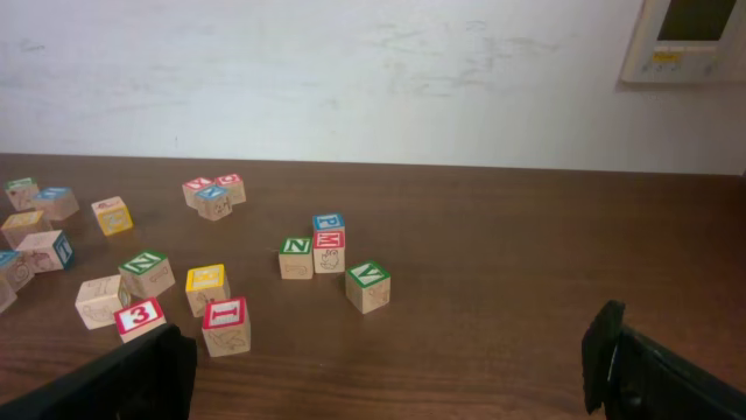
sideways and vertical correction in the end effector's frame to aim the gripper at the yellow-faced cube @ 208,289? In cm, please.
left by 13.7, down by 12.2
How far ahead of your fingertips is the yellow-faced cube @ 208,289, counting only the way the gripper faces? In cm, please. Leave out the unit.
18.8
